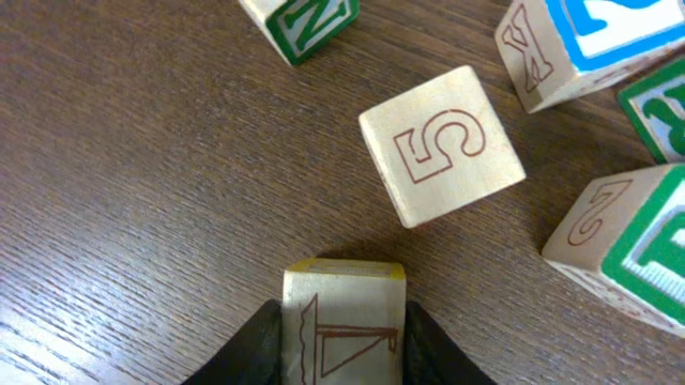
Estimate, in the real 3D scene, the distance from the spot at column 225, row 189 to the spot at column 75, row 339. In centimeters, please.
I get 7.8 centimeters.

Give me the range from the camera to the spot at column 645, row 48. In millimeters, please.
Roughly 78 millimeters from the viewpoint.

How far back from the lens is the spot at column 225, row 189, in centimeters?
Somewhere near 12.1 centimeters.

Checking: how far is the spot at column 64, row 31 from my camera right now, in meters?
Around 0.137 meters.

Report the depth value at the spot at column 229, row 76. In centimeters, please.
I'd estimate 12.5 centimeters.

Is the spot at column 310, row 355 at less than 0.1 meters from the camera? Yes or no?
yes

